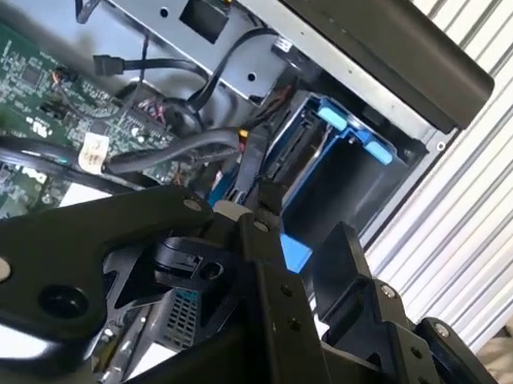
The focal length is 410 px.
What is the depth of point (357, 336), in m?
0.112
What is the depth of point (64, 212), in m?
0.081
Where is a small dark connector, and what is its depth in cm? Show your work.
Position in the image: (107, 66)
Endpoints: (94, 65), (124, 65)
Size in pixels = 124 - 94 = 30 px
Physical size: about 2.0 cm
Depth = focal length * physical size / size in pixels = 410 * 2.0 / 30 = 27.3 cm
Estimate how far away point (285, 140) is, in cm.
22.3
